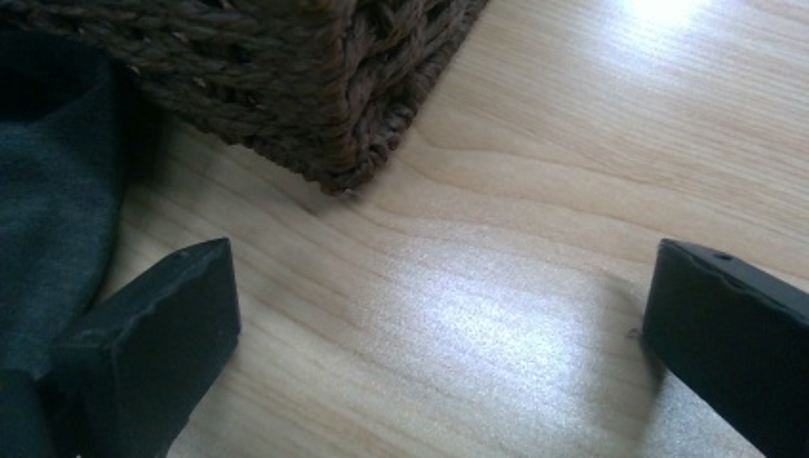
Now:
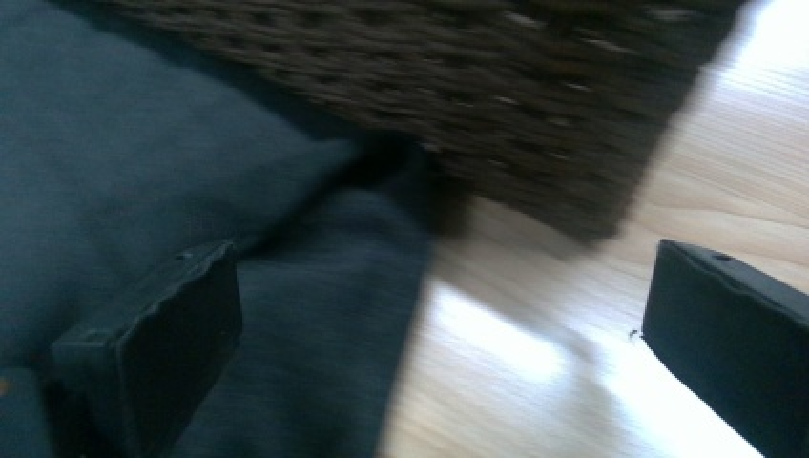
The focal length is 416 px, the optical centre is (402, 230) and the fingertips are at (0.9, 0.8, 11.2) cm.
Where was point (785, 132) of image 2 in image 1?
[581, 67]
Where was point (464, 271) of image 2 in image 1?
[193, 235]
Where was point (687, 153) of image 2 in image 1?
[478, 89]
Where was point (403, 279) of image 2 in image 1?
[79, 244]
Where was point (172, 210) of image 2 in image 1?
out of view
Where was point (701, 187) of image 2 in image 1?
[488, 127]
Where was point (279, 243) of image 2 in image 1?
out of view
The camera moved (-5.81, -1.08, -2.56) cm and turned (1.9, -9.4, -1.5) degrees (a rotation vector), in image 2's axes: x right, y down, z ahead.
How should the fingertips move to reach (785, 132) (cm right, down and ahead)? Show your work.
In image 1: (581, 67)
Lens distortion: small
With the camera's turn undone = (581, 67) rotated by (-1.9, 9.4, 1.5) degrees = (670, 75)
Disparity in x = 670 - 785 = -115 px
Pixels from centre = 670 - 402 = 268 px
Depth = (focal length * move right - pixels from centre * move ahead) / disparity = (416 * (-5.81) - 268 * (-2.56)) / (-115) = (-2416.96 - (-686.08)) / (-115) = -1730.88 / (-115) = 15.1 cm
Right of the camera = (x - centre x) * depth / focal length = (785 - 402) * 15.1 / 416 = 13.9 cm
Down from the camera = (y - centre y) * depth / focal length = (132 - 230) * 15.1 / 416 = -3.6 cm
From the fingertips = (right, down, depth) - fingertips = (13.9, -3.6, 15.1) - (0.9, 0.8, 11.2) = (13.0, -4.4, 3.9) cm
Is that point where the fingertips would close? no
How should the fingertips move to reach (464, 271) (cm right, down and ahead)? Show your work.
In image 1: (193, 235)
Lens distortion: small
With the camera's turn undone = (193, 235) rotated by (-1.9, 9.4, 1.5) degrees = (272, 244)
Disparity in x = 272 - 464 = -192 px
Pixels from centre = 272 - 402 = -130 px
Depth = (focal length * move right - pixels from centre * move ahead) / disparity = (416 * (-5.81) - (-130) * (-2.56)) / (-192) = (-2416.96 - 332.8) / (-192) = -2749.76 / (-192) = 14.3 cm
Right of the camera = (x - centre x) * depth / focal length = (464 - 402) * 14.3 / 416 = 2.1 cm
Down from the camera = (y - centre y) * depth / focal length = (271 - 230) * 14.3 / 416 = 1.4 cm
From the fingertips = (right, down, depth) - fingertips = (2.1, 1.4, 14.3) - (0.9, 0.8, 11.2) = (1.2, 0.6, 3.1) cm
Is that point where the fingertips would close? no
